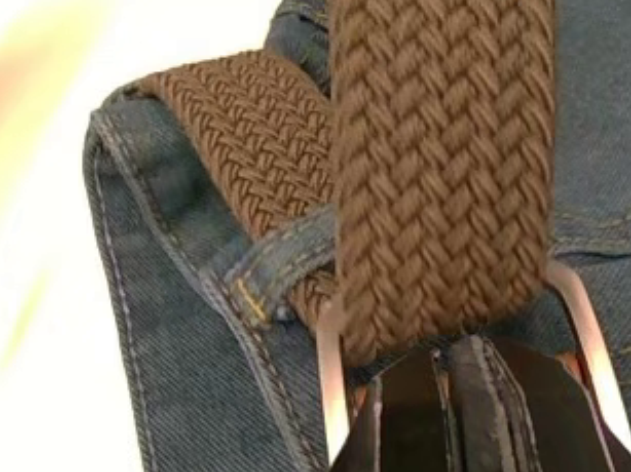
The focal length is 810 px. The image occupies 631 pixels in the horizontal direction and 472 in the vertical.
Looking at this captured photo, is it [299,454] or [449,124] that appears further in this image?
[299,454]

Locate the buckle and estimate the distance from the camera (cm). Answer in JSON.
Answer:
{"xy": [597, 356], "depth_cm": 9.1}

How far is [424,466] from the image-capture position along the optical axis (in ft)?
0.213

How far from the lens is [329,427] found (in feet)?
0.299

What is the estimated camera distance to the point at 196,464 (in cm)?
14.1

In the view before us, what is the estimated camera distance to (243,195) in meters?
0.142

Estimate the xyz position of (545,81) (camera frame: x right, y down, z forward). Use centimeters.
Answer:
(2.4, -1.6, 8.4)

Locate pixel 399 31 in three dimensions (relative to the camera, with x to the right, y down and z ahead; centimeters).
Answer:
(0.9, -2.1, 8.5)

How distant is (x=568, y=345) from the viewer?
0.096m

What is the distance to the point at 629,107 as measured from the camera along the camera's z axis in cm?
18.6

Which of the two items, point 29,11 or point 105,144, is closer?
point 105,144

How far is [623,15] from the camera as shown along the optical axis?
208 mm

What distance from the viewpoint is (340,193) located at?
8.9cm

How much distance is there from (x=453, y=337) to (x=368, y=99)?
0.091 ft

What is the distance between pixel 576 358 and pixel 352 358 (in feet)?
0.087

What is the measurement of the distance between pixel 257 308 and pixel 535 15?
6.9 centimetres

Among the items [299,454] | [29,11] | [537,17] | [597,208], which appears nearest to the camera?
[537,17]

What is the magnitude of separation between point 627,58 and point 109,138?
12.4 cm
